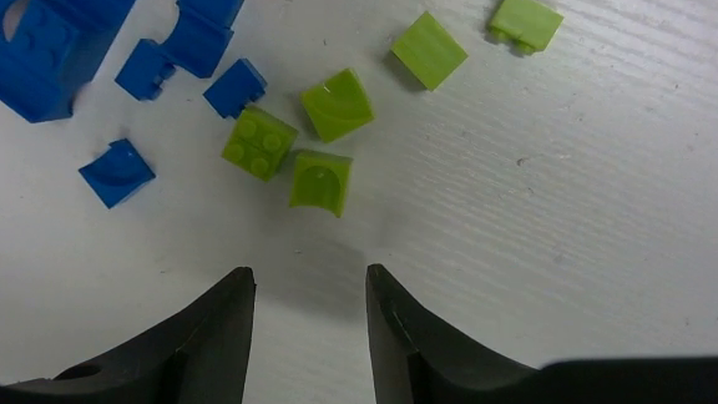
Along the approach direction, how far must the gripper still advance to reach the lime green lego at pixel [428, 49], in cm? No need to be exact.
The approach-axis offset between the TCP and the lime green lego at pixel [428, 49] is 3 centimeters.
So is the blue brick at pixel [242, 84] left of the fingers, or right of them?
Compared with the jaws, the blue brick at pixel [242, 84] is off to the left.
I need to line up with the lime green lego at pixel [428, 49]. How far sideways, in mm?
The lateral shift required before the jaws line up with the lime green lego at pixel [428, 49] is 31 millimeters right.
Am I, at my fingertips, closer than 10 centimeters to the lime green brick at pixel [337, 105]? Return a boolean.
True
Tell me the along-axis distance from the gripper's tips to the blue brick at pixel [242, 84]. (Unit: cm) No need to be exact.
To be level with the blue brick at pixel [242, 84], the gripper must still advance 4 centimeters.
